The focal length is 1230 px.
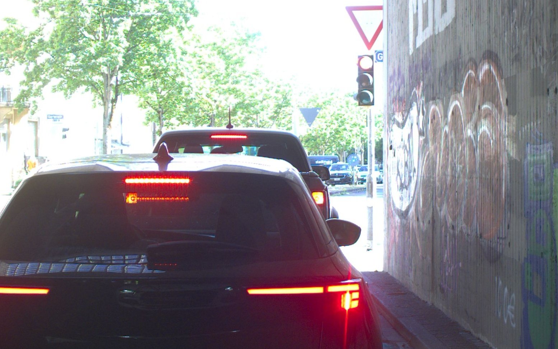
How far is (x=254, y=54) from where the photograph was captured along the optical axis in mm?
75884

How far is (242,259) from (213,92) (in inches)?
2465

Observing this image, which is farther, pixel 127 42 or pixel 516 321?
pixel 127 42

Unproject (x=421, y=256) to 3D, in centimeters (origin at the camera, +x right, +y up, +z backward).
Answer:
(155, -89, -1332)

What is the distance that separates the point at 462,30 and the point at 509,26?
1968 millimetres

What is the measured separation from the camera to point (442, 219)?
1184 cm

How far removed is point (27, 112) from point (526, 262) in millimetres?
57897

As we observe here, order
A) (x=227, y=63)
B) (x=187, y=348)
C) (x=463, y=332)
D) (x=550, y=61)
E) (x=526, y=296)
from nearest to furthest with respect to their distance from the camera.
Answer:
(x=187, y=348) < (x=550, y=61) < (x=526, y=296) < (x=463, y=332) < (x=227, y=63)

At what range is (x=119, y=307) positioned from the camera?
14.1ft

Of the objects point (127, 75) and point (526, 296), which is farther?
point (127, 75)

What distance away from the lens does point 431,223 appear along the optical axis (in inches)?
497

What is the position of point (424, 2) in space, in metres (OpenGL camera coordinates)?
(1.56, 1.83, -13.16)

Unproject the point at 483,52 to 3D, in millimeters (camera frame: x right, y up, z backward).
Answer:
(1644, 969, -9875)

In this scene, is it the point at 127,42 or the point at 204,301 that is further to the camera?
the point at 127,42

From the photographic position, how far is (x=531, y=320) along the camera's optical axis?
26.9 ft

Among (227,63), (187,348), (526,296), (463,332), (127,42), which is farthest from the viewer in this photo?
(227,63)

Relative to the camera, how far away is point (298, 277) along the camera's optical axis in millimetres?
4430

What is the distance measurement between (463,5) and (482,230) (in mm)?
2114

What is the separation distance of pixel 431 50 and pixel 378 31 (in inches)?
276

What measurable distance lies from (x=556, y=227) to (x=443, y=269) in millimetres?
4522

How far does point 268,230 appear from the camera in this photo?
4.52 m

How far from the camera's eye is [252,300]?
4246mm

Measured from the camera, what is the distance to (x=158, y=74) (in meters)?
60.5
